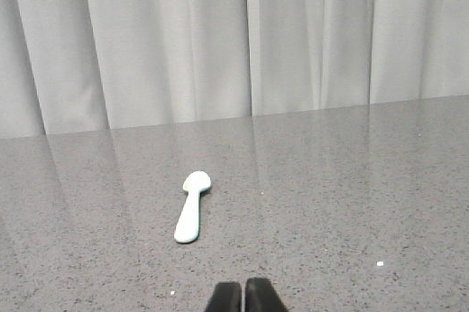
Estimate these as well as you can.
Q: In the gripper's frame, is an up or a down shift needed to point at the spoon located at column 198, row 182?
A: down
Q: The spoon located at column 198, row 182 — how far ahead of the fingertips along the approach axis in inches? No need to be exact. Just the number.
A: 15
